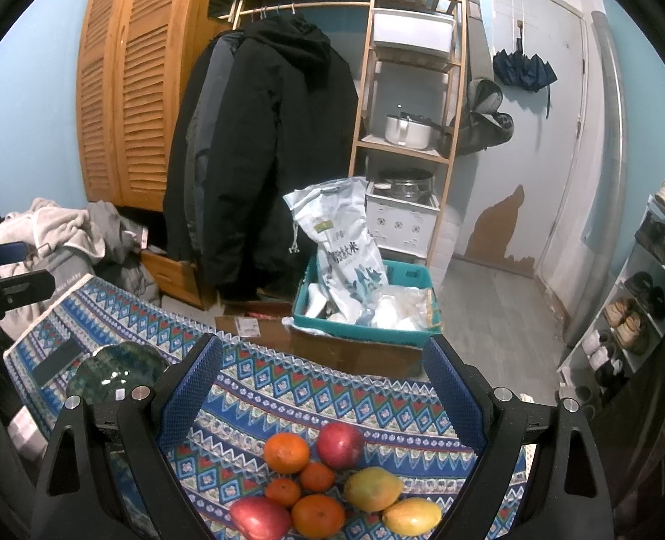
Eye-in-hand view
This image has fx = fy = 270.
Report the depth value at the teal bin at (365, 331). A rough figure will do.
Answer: roughly 594 mm
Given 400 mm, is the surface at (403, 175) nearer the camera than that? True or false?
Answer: false
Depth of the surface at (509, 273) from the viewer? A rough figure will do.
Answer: roughly 1546 mm
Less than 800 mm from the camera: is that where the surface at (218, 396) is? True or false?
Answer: true
